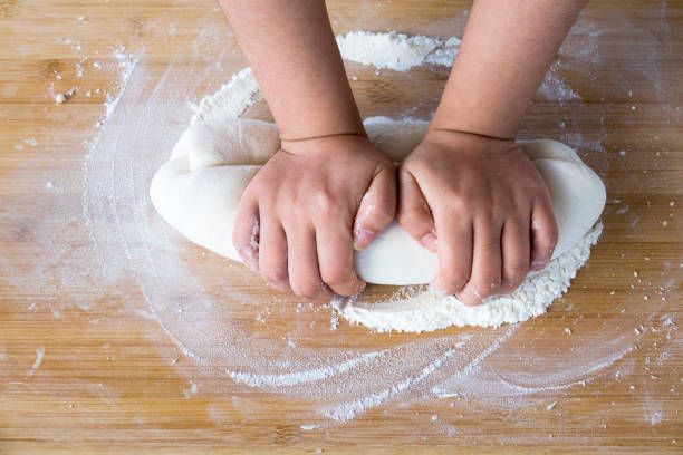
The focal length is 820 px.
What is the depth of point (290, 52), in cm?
61.5
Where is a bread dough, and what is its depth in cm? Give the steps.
Position in the image: (394, 251)
Edge pixels: (153, 181), (602, 204)
Span in pixels = sqrt((602 - 153)**2 + (204 - 181)**2) = 450 px
Real span ~ 36.0 cm
Depth = focal length * real span / span in pixels = 820 * 36.0 / 450 = 65.6 cm
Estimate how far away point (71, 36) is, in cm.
78.2
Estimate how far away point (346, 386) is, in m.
0.669
